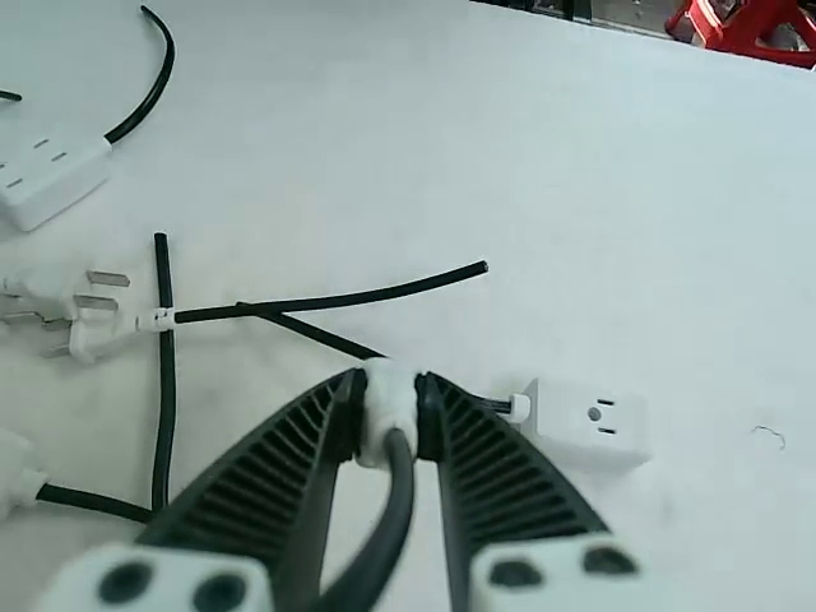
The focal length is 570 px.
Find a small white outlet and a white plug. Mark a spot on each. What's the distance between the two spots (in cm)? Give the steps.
Small white outlet: pixel (588, 421), depth ≈ 22.5 cm
White plug: pixel (386, 421), depth ≈ 12.1 cm
Gap across the image ≈ 7.6 cm
Depth gap = 22.5 − 12.1 = 10.4 cm
Straight-line distance = √(gap across the image² + depth gap²) = √(7.6² + 10.4²) = 12.9 cm
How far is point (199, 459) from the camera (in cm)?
21.7
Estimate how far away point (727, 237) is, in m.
0.309
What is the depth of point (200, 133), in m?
0.299
